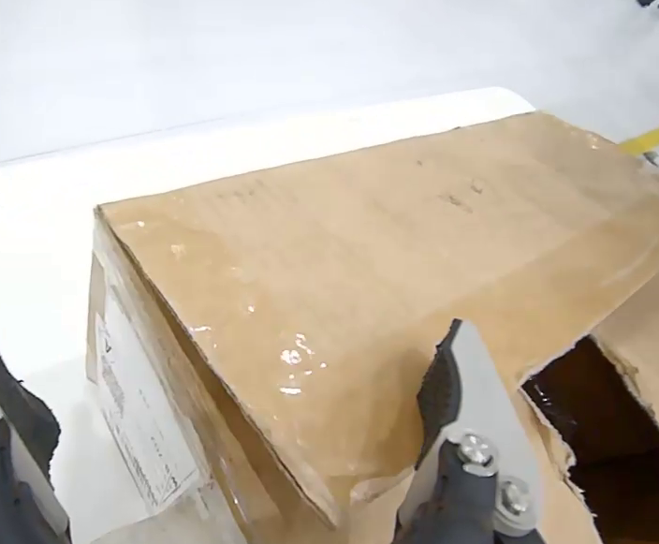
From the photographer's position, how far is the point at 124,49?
1.40m

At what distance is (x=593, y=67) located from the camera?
3158mm

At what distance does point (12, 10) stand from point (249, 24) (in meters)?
0.88

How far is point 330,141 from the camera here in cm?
49.8

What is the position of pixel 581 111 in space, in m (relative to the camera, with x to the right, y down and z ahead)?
(1.304, -0.835, 2.694)

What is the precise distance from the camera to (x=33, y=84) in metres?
1.14

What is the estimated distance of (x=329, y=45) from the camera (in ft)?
6.46

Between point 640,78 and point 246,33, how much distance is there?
296.0cm

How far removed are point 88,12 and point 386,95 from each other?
1.16 metres

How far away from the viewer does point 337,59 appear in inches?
76.04

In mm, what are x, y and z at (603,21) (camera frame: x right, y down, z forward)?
(2041, -1885, 3870)

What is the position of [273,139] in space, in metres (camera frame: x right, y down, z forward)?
(-0.056, -0.133, 0.460)

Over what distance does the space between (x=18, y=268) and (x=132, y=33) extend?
59.81 inches

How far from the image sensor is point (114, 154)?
35.6cm

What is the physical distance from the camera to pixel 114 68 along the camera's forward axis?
1326mm

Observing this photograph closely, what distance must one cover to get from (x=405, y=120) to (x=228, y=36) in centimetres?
139.1

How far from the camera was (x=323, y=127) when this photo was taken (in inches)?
20.03

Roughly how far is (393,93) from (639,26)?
347.7 centimetres
